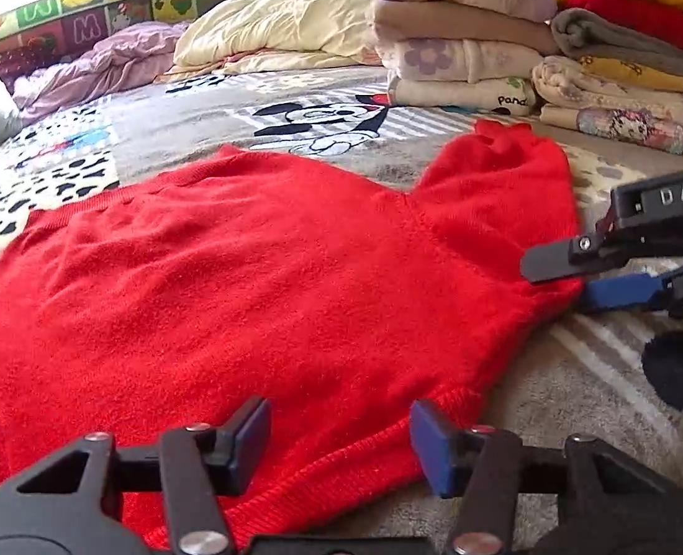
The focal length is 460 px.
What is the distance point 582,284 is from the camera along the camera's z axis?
0.742ft

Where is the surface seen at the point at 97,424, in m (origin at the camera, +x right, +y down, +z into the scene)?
(-0.105, 0.061, 0.171)

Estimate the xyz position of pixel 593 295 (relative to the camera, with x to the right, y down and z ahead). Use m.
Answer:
(0.135, 0.008, 0.222)

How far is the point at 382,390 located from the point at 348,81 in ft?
2.152

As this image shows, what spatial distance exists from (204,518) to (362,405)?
12.2 centimetres

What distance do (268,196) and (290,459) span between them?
225 mm

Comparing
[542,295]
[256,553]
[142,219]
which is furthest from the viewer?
[142,219]

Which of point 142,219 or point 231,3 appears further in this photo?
point 231,3

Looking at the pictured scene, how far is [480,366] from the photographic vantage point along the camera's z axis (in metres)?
0.191

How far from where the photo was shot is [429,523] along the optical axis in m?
0.141

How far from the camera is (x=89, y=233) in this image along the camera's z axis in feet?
1.026

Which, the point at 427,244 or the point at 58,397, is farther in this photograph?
the point at 427,244

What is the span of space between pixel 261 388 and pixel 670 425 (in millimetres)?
185

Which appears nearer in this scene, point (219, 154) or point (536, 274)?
point (536, 274)

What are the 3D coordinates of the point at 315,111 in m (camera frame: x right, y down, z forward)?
(-0.034, -0.218, 0.580)

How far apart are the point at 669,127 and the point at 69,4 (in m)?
1.786

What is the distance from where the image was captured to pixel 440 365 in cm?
19.3

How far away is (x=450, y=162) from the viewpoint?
0.364 meters

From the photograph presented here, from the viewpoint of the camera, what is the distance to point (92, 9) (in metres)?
1.301

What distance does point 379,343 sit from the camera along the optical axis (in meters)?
0.207

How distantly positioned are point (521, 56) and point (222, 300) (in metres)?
0.484

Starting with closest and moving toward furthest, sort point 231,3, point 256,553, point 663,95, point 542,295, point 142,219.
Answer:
point 256,553 → point 542,295 → point 142,219 → point 663,95 → point 231,3

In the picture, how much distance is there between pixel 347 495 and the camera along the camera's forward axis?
0.474ft
